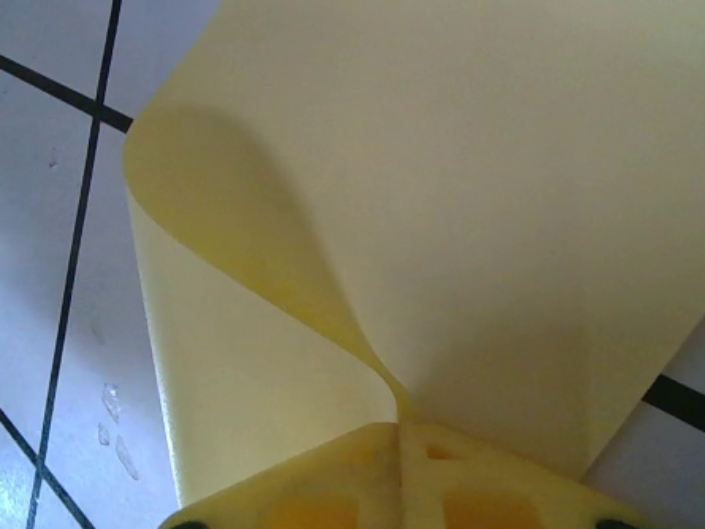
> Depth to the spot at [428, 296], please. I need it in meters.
roughly 0.093 m
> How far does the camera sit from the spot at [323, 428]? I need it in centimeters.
roughly 10.6 cm
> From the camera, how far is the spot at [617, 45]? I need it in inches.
roughly 2.9 in
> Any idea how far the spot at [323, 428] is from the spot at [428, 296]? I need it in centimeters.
roughly 3.0 cm
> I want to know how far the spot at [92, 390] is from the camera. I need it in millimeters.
roughly 159 mm
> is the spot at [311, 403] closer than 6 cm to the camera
no
